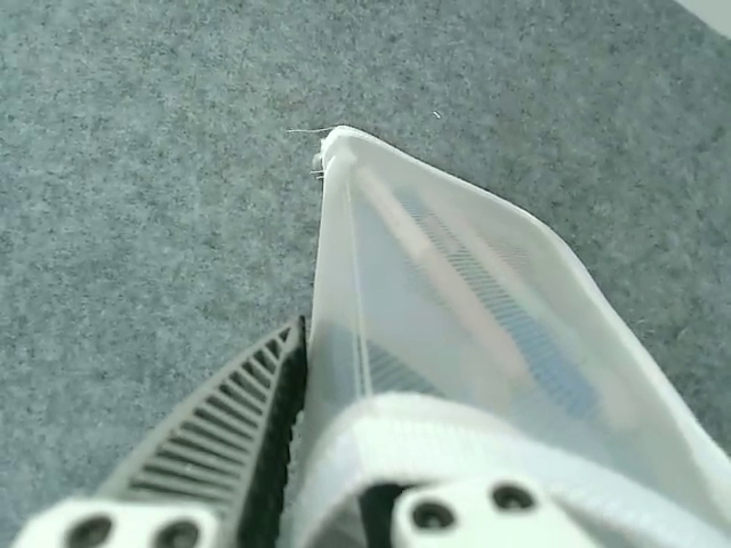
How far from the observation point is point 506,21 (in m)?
0.32

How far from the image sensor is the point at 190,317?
0.824 feet

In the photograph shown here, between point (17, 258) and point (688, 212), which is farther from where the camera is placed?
point (688, 212)

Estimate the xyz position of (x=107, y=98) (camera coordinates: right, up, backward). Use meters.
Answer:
(-0.131, 0.090, -0.262)

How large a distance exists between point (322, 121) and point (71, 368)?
0.575 ft

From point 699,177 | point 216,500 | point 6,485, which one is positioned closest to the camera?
point 216,500

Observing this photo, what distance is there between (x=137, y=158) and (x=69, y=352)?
99mm

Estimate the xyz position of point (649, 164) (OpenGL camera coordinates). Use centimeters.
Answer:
(17.3, 6.9, -31.7)

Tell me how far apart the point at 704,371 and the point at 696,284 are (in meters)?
0.05

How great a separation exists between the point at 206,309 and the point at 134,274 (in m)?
0.04

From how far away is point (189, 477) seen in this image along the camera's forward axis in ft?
0.27

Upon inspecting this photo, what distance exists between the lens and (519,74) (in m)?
0.31

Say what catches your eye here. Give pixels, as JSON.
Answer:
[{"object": "translucent white pouch", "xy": [457, 298]}]

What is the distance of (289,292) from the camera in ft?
0.86

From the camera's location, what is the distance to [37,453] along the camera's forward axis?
23.2cm

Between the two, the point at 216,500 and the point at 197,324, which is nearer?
the point at 216,500

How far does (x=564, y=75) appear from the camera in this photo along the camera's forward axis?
1.040ft

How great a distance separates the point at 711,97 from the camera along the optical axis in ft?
1.09
